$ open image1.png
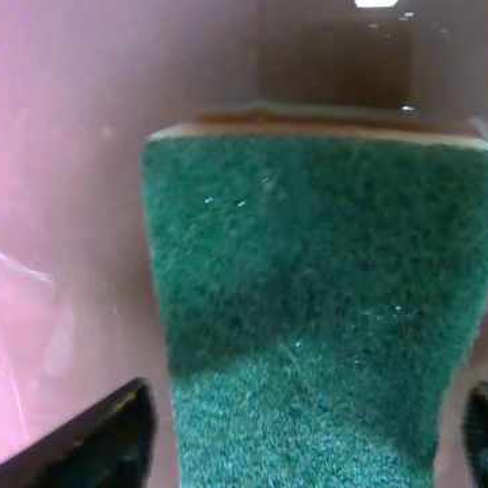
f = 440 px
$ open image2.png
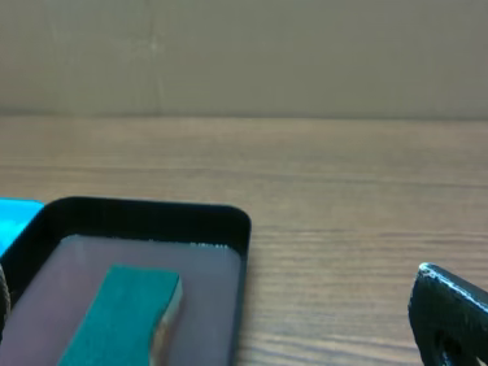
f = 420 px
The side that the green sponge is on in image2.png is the left.
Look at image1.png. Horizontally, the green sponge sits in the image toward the right.
